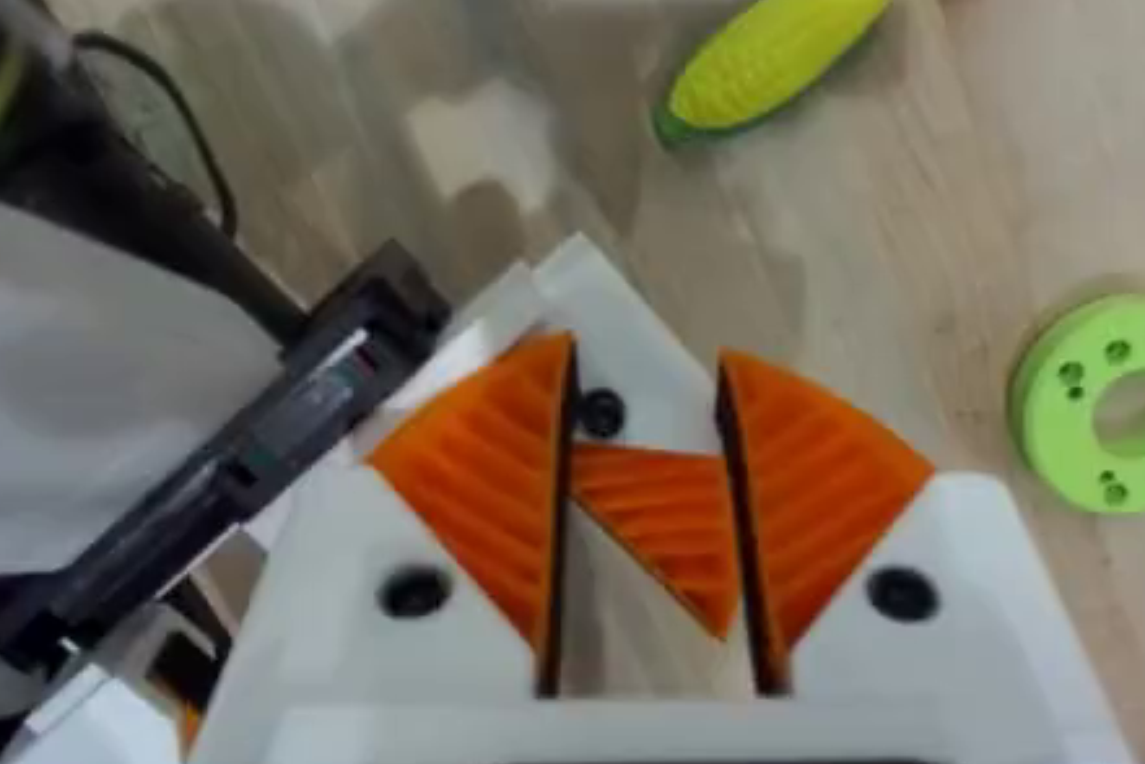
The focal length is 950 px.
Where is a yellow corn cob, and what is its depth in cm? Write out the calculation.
Position in the image: (777, 45)
Opposite edges: (741, 13), (803, 93)
Size in pixels = √((803 − 741)² + (93 − 13)²) = 101 px
Real size ≈ 3.4 cm
Depth = focal length × real size / size in pixels = 950 × 3.4 / 101 = 32.0 cm
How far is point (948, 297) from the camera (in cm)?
37.3
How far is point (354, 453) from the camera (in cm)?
17.9
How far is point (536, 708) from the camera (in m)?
0.10
